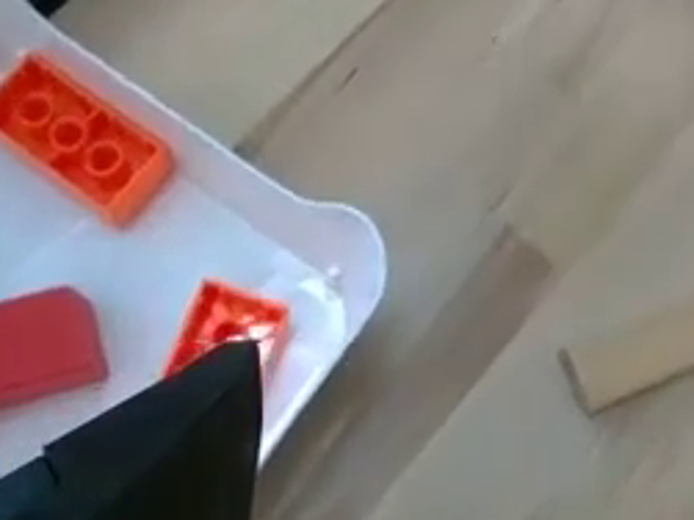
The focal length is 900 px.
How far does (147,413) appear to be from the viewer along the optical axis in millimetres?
86

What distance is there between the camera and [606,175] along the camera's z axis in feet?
1.19

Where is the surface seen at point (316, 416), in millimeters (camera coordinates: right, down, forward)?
(-10, 57, 334)

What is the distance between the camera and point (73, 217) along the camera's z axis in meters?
0.35

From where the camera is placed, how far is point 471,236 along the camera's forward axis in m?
0.35

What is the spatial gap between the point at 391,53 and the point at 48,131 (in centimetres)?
14.0

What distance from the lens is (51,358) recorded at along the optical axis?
0.30 meters

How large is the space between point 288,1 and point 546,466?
0.22 metres

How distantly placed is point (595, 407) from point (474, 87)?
140mm

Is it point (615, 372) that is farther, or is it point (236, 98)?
point (236, 98)

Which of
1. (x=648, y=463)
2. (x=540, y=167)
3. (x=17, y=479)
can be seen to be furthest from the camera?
(x=540, y=167)

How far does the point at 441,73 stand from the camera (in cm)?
37.3

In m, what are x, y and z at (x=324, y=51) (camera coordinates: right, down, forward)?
(-0.009, -0.088, 0.375)

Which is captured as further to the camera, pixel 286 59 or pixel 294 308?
pixel 286 59

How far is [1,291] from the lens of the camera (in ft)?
1.11

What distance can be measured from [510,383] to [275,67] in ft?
0.52

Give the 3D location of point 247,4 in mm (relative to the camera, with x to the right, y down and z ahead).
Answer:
(-42, -109, 380)

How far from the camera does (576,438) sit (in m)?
0.33

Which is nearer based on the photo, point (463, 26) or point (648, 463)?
point (648, 463)

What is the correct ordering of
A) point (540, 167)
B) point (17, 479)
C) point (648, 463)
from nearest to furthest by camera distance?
point (17, 479) < point (648, 463) < point (540, 167)

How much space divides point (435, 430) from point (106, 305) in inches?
5.12

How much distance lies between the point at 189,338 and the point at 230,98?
0.344ft

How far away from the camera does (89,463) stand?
7.5 cm
